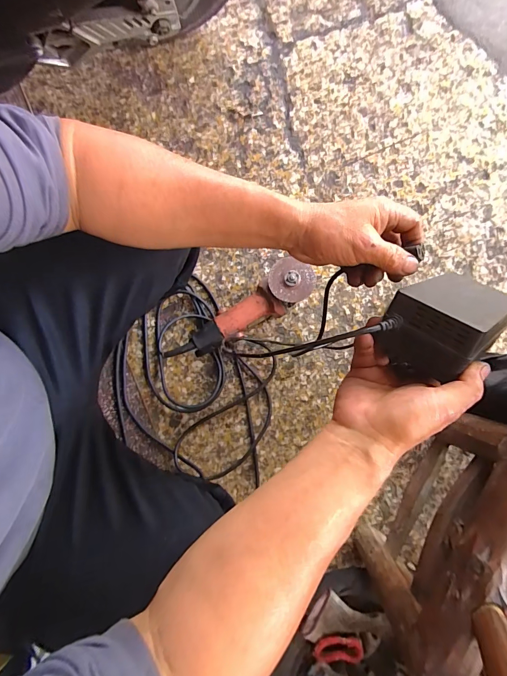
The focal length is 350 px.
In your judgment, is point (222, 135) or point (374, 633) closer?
point (374, 633)

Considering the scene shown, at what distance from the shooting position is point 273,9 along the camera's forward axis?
801 millimetres

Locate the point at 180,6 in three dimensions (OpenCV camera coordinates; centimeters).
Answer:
(-14.8, -67.7, 67.2)

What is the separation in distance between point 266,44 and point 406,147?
1.392ft

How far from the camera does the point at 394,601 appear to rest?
43.2 centimetres

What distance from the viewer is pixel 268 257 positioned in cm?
72.8

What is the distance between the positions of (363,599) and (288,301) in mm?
511

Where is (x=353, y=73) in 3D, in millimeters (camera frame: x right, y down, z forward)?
(233, -617, 766)

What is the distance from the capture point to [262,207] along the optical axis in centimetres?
30.0

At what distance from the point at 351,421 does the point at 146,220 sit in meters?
0.248

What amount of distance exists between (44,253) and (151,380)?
1.374 ft

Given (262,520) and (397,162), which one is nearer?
(262,520)

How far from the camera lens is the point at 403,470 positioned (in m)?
0.660

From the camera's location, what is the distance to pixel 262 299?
0.641 metres

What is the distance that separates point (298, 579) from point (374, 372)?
0.180 meters

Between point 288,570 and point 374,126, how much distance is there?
0.845m

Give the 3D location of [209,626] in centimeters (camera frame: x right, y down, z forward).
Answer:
(-2.9, 18.9, 23.8)

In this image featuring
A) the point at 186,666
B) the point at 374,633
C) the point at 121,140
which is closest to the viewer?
the point at 186,666

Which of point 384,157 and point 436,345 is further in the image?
point 384,157

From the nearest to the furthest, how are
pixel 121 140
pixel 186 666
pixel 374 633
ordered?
pixel 186 666 → pixel 121 140 → pixel 374 633

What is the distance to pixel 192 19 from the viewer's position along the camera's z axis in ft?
2.485

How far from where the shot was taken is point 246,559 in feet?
0.842

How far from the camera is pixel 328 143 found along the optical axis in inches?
29.47
